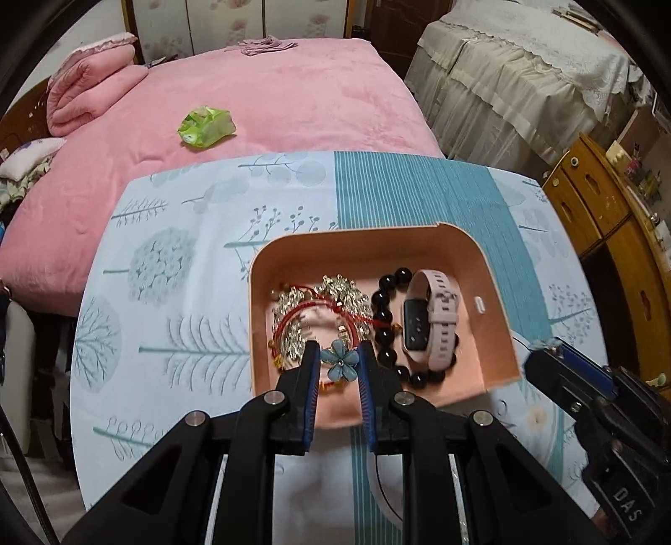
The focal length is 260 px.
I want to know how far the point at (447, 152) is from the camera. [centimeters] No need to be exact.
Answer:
Around 122 cm.
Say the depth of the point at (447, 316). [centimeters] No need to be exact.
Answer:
Around 15 cm.
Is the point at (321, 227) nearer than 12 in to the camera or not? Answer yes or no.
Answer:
Yes.
